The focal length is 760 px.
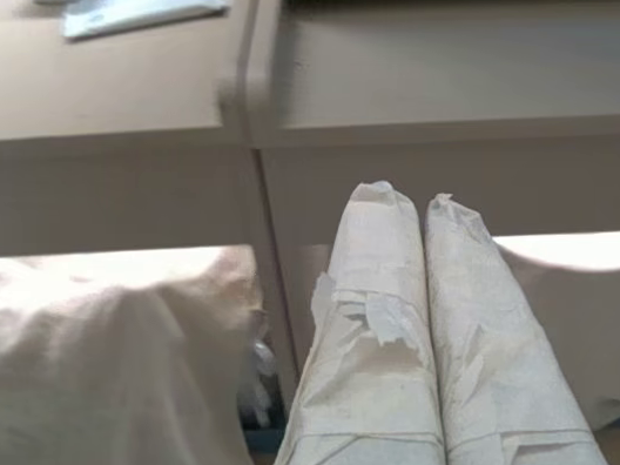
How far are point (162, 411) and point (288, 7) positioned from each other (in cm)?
42.9

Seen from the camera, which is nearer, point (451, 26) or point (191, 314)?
point (451, 26)

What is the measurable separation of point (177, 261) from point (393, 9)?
343 mm

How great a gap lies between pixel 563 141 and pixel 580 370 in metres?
0.373

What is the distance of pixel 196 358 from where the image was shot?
0.766 meters

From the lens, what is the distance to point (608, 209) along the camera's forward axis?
0.483 m

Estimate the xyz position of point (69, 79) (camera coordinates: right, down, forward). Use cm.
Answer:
(-15.3, -9.8, 50.7)

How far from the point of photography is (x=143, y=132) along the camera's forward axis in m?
0.458

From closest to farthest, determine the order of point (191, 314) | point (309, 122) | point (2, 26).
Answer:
point (309, 122), point (2, 26), point (191, 314)

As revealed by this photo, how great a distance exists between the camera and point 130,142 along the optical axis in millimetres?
463

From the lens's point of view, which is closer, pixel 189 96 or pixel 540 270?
pixel 189 96

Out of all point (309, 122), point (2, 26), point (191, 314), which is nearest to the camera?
point (309, 122)

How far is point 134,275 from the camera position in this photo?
29.64 inches

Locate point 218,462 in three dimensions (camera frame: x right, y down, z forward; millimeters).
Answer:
(-94, 237, 789)

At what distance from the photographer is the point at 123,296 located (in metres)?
0.748

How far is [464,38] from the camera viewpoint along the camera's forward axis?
50.1cm

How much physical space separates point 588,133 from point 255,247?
0.756 ft

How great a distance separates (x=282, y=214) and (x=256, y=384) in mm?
346

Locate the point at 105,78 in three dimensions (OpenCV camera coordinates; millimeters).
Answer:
(-130, -98, 503)

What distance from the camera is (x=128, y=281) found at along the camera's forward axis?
75.1cm

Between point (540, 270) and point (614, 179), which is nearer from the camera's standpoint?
point (614, 179)

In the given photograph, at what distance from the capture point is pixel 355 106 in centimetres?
46.0

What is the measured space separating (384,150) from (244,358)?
1.283 feet
